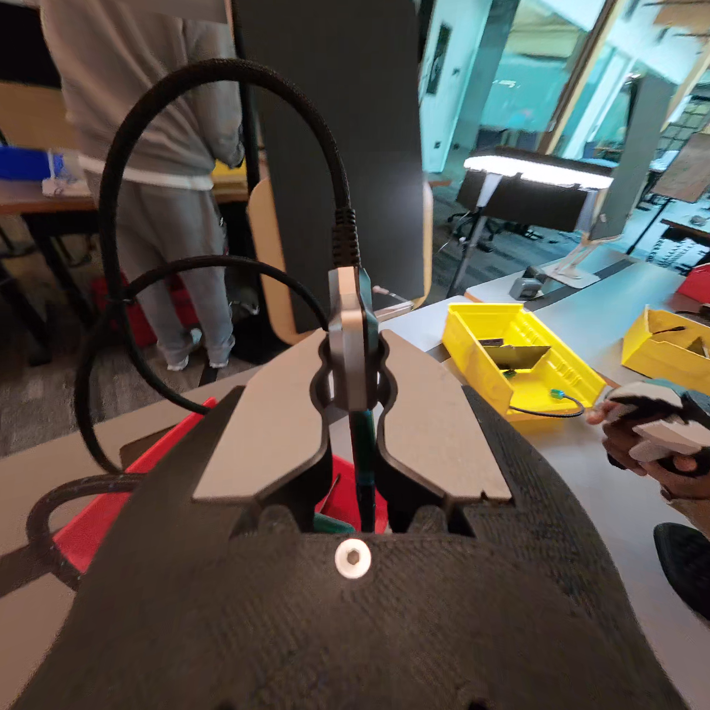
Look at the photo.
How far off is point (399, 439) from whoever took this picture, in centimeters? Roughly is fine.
8cm
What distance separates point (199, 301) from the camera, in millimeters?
1303mm
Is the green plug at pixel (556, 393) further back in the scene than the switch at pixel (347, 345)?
Yes
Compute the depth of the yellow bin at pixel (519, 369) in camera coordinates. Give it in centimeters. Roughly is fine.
72cm
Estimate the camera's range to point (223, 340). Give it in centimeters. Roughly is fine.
148cm
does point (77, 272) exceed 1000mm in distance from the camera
Yes
